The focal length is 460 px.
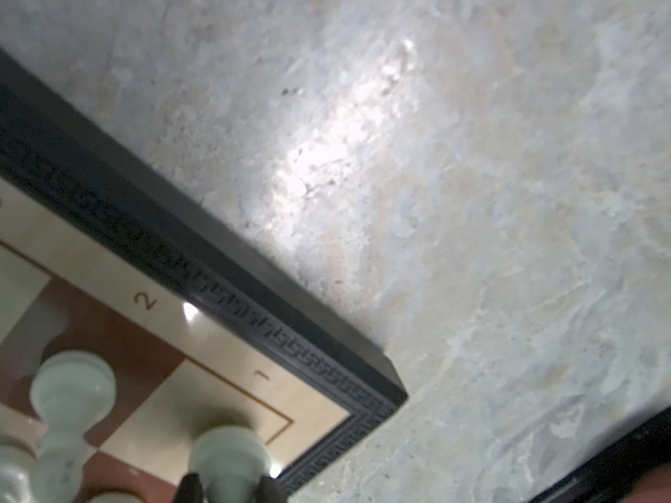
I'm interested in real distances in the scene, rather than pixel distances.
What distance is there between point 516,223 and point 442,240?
0.018 metres

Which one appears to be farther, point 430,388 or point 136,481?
point 430,388

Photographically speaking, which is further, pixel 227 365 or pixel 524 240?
pixel 524 240

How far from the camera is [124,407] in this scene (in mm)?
90

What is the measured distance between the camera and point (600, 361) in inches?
6.14

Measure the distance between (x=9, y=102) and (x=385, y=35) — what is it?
6.6cm

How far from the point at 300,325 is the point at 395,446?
0.238 feet

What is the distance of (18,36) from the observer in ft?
0.216

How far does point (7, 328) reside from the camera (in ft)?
0.241

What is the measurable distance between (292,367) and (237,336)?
1.5cm

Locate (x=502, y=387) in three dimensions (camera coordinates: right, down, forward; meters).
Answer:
(0.046, 0.036, 0.150)

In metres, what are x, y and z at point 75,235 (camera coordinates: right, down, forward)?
(-0.044, -0.002, 0.070)

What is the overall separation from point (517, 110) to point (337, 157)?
0.126 feet

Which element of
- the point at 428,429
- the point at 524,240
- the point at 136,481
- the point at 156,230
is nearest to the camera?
the point at 156,230

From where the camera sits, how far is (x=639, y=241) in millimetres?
135

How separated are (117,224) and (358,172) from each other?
51 millimetres

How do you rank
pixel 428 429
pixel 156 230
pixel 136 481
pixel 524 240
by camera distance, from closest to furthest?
pixel 156 230, pixel 136 481, pixel 524 240, pixel 428 429

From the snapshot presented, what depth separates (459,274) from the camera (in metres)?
0.123

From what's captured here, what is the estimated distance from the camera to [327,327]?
10.3 centimetres

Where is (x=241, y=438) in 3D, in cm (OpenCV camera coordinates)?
(-2.1, 3.7, 9.8)

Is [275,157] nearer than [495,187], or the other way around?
[275,157]

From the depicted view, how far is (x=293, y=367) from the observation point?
99 millimetres

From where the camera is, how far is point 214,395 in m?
0.096
